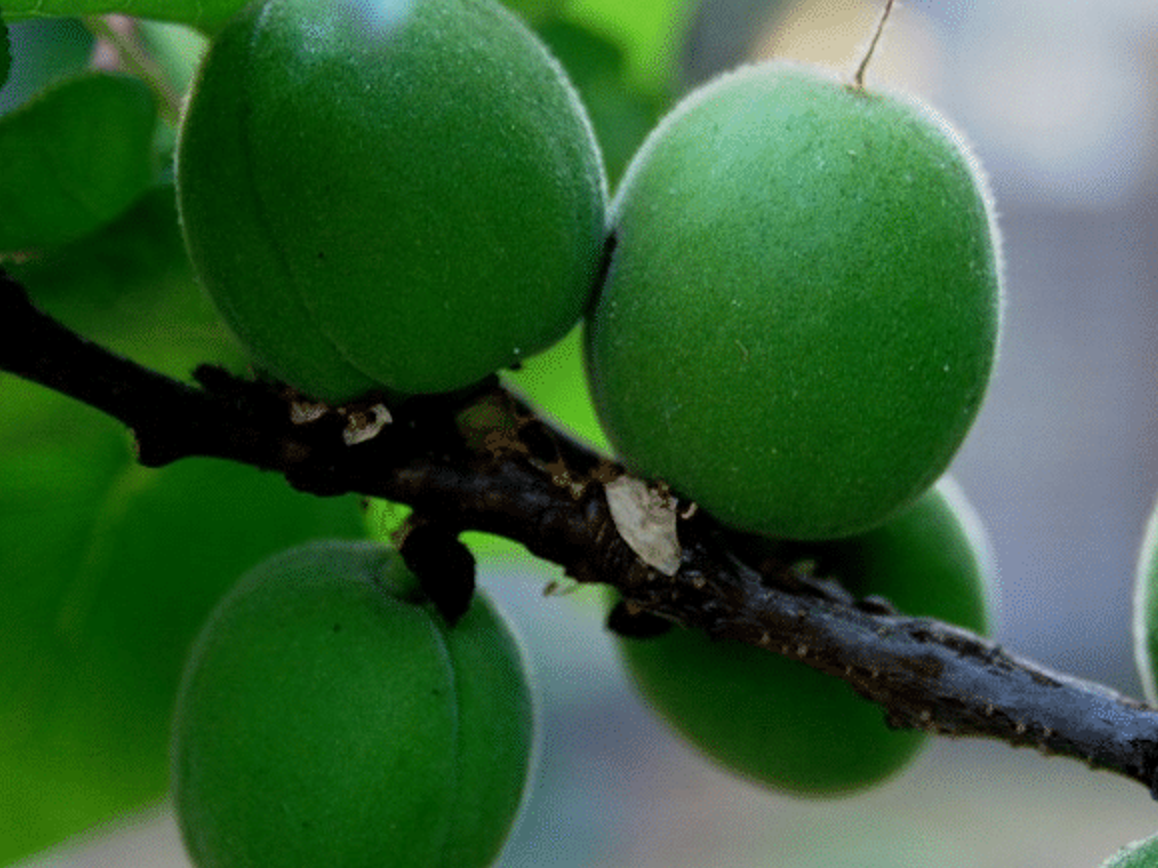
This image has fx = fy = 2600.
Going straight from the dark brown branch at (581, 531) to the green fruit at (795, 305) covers 2.6 centimetres.
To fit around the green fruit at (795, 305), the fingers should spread 2.9 centimetres.
